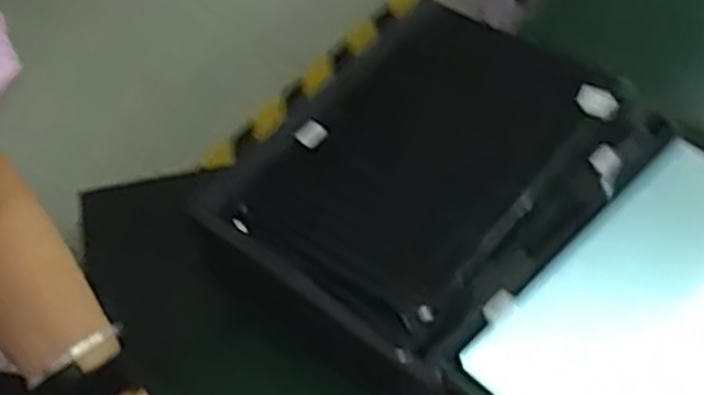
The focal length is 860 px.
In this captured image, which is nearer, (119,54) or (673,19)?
(673,19)

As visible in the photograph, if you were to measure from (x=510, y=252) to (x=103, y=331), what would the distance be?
27.1cm

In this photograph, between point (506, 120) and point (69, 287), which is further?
point (506, 120)

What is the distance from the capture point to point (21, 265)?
0.45 metres

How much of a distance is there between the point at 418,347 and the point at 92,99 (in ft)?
7.61

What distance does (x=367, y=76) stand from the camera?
71.8cm

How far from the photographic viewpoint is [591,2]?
124.8 cm

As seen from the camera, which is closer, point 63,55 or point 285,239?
point 285,239

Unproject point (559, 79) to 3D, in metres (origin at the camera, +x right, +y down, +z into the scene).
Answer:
(0.160, -0.091, 0.660)

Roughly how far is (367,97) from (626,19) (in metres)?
0.67

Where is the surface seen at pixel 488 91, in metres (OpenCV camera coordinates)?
(0.109, -0.084, 0.682)

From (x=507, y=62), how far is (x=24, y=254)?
1.333 feet

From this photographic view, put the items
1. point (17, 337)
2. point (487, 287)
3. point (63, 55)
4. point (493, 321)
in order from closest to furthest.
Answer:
point (17, 337), point (493, 321), point (487, 287), point (63, 55)

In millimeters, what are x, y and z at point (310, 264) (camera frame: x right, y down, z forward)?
(-28, 46, 586)

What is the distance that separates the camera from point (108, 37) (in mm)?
2674

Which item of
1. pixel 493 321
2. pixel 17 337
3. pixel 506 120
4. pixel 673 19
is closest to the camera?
pixel 17 337

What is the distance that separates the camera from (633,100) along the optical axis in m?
0.67

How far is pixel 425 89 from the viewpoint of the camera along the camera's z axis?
0.70m

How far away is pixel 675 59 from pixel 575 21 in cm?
16.1

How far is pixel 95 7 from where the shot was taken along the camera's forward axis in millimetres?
2657

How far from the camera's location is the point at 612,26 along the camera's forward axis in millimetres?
1239

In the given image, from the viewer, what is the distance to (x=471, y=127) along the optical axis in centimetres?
67.2

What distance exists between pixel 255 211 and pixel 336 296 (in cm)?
9.4
